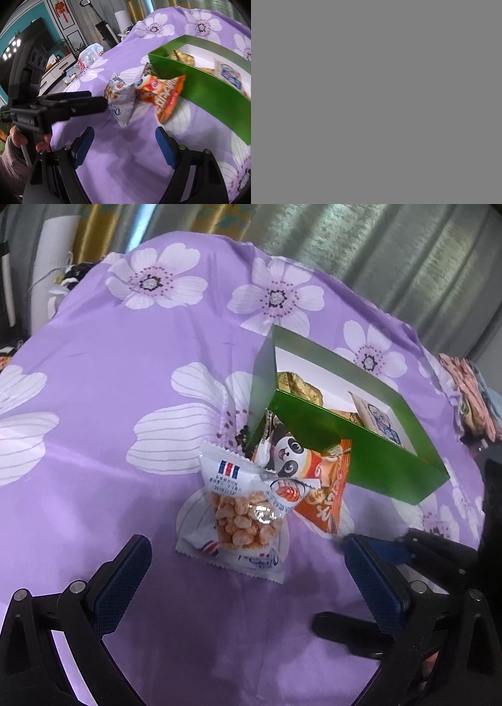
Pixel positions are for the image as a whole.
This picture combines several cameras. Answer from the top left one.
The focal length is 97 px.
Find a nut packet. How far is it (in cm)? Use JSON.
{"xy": [121, 97], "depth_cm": 15.0}
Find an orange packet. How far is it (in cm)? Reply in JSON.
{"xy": [164, 100], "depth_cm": 13.1}
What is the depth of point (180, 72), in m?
0.129
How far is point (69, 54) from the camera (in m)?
1.617
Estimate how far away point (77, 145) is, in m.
0.073
